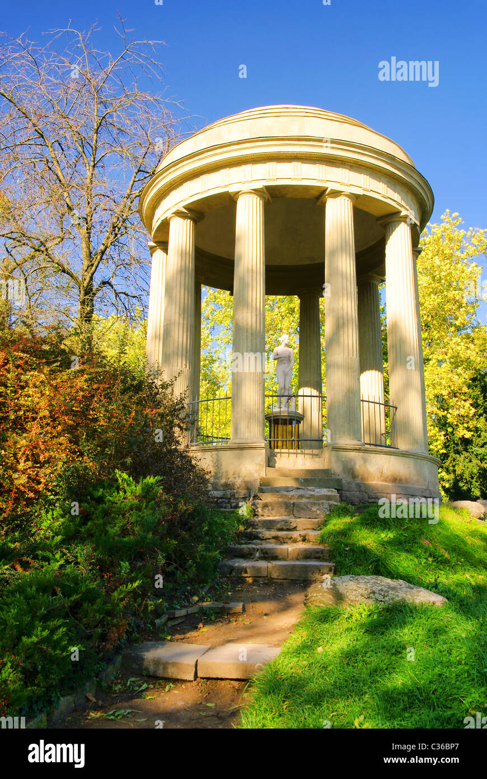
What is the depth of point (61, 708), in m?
4.824
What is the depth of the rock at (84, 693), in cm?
515.6
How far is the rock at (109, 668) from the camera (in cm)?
556.6
